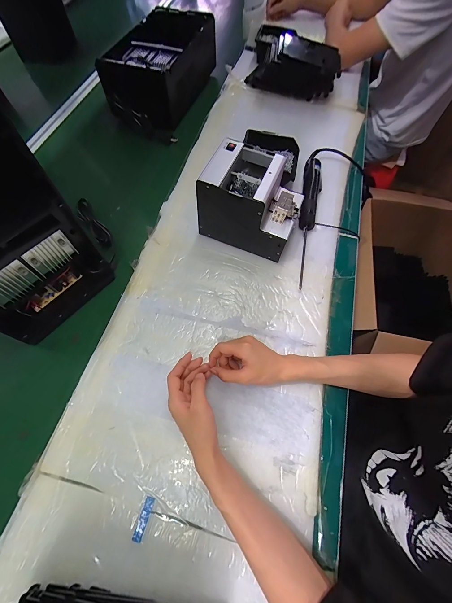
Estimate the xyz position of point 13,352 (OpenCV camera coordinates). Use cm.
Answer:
(-37.6, 9.0, 46.7)

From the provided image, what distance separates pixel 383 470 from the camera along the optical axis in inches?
12.58

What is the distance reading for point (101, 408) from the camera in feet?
1.349

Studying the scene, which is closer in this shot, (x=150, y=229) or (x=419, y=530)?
(x=419, y=530)

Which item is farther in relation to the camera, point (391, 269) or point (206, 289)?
point (391, 269)

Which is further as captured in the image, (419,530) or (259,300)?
(259,300)

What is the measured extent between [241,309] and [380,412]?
27.5 cm

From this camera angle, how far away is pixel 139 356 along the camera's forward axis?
45.2 centimetres

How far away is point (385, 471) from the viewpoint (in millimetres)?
318

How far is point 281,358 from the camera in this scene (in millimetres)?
414

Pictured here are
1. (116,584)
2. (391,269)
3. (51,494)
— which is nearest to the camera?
(116,584)

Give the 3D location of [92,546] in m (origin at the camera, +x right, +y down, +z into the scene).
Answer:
(-0.172, 0.317, 0.341)

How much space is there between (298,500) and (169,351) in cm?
29.4

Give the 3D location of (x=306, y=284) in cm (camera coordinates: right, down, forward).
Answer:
(16.1, -3.4, 52.8)

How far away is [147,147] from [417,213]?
3.538 ft

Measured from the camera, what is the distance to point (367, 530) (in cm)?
31.2

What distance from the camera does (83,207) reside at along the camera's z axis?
23.89 inches

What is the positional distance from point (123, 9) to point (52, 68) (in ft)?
2.979

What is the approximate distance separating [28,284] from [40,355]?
0.449ft

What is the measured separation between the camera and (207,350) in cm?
46.2

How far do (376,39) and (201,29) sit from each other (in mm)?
546

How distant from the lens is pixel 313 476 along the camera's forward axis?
386 mm

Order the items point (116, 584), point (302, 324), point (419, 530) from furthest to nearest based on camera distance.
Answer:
point (302, 324) > point (116, 584) > point (419, 530)
